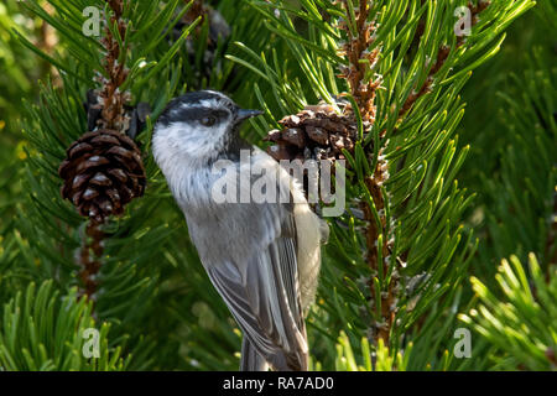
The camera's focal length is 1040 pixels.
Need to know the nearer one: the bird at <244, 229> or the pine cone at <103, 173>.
Looks like the pine cone.
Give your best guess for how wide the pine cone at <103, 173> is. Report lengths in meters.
That'd be about 0.025 m.
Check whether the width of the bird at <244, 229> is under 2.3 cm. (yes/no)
no
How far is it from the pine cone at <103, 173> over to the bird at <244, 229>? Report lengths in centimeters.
I'd say 6.4 cm.
